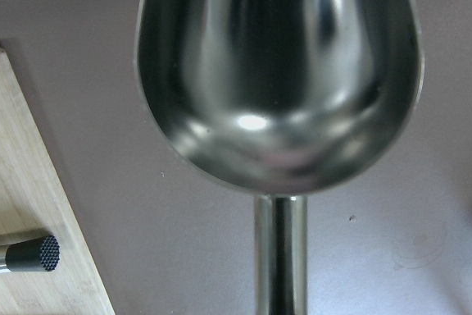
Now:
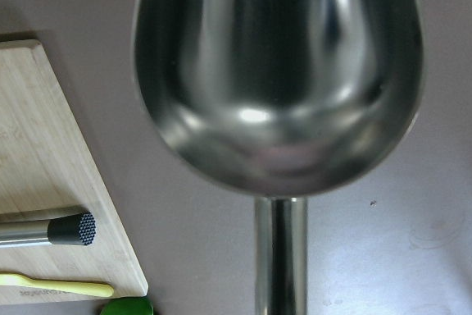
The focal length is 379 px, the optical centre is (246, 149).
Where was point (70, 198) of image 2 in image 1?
[33, 221]
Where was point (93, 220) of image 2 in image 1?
[56, 244]
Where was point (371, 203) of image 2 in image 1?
[350, 219]
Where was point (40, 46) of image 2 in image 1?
[4, 53]
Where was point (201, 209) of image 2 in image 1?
[174, 231]
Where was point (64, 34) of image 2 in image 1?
[29, 42]
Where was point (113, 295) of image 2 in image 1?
out of view
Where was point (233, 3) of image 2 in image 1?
moved
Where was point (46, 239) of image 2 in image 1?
[4, 266]
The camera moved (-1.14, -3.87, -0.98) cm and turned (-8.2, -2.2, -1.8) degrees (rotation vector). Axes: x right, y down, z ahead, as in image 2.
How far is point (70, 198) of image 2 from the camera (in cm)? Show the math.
Same point in image 1: (33, 221)
Lens distortion: small
Without the rotation = (33, 221) rotated by (8.2, 2.2, 1.8) degrees = (54, 159)
Shift in y = 159 − 198 = -39 px
Pixels from centre = 159 − 149 = 10 px
Depth = (focal length × move down − pixels from centre × move ahead) / shift = (379 × (-3.87) − 10 × (-0.98)) / (-39) = (-1466.73 − (-9.8)) / (-39) = -1456.93 / (-39) = 37.4 cm
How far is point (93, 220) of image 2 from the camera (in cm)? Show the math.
Same point in image 1: (56, 244)
Lens distortion: small
Without the rotation = (56, 244) rotated by (8.2, 2.2, 1.8) degrees = (76, 181)
Shift in y = 181 − 220 = -39 px
Pixels from centre = 181 − 149 = 32 px
Depth = (focal length × move down − pixels from centre × move ahead) / shift = (379 × (-3.87) − 32 × (-0.98)) / (-39) = (-1466.73 − (-31.36)) / (-39) = -1435.37 / (-39) = 36.8 cm
